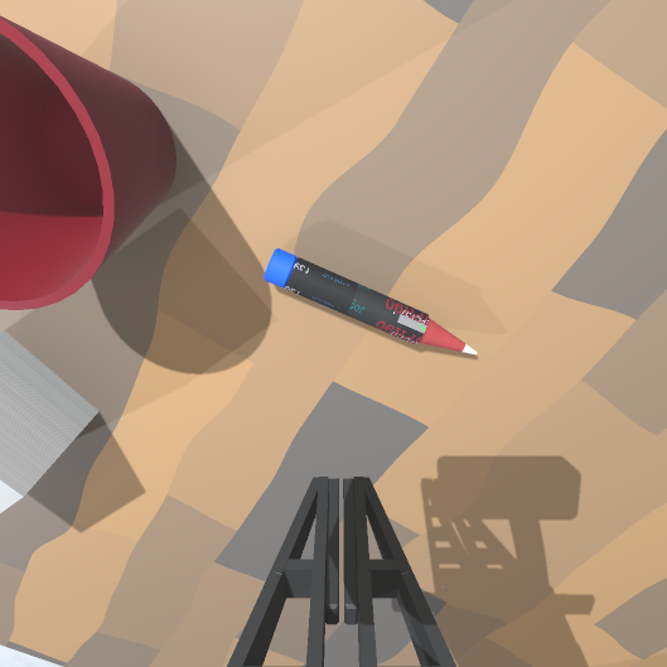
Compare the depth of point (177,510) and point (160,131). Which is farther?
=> point (177,510)
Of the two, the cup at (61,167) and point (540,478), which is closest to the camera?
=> the cup at (61,167)
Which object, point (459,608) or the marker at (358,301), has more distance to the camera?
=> point (459,608)
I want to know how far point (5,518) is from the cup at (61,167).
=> 9.6 inches
